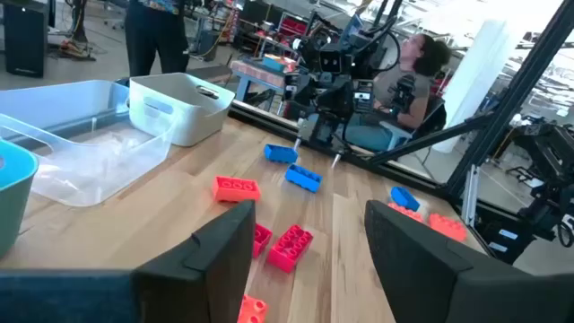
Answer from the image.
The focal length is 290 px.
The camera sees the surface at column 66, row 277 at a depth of 0.035 meters.
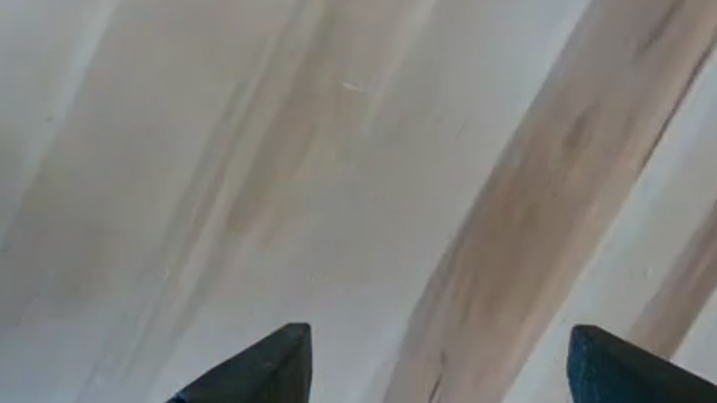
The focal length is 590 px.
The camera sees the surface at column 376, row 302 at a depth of 0.199 meters.
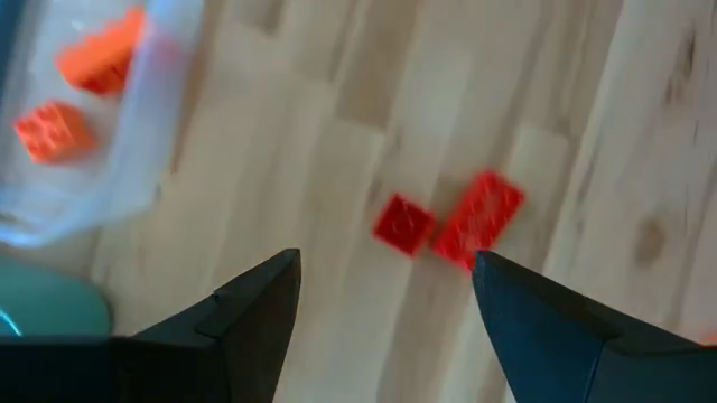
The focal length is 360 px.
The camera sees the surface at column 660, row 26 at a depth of 0.242 meters.
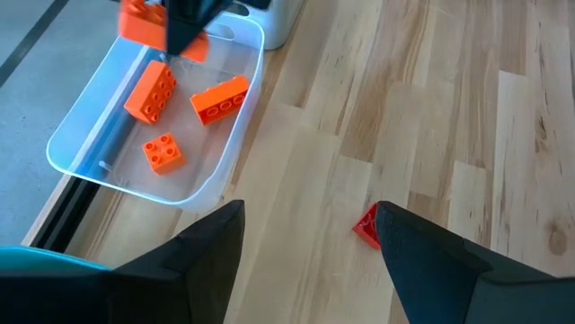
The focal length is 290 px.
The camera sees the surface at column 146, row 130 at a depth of 0.330 meters.
